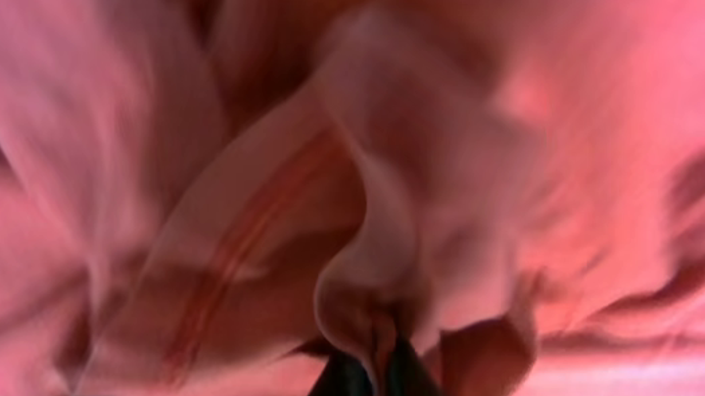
So how far is the surface at (129, 243) from the surface at (326, 28) (m)?
0.077 meters.
So how far is the surface at (59, 334) from the surface at (548, 12) (m)?
0.163 meters.
So how far is the surface at (149, 75) from the surface at (649, 157) (m)?
0.135 meters.
What distance separates the surface at (129, 243) from the camera (m)?
0.120 meters.
Pick the nearer of the surface at (149, 75) and the surface at (649, 157).
The surface at (149, 75).
Depth reading at the surface at (326, 28) (m)?
0.102 meters.
Who's farther from the camera here, the surface at (228, 22) or the surface at (59, 334)?
The surface at (59, 334).
How far from the camera would you say the surface at (548, 12) is (m)?
0.102 meters.
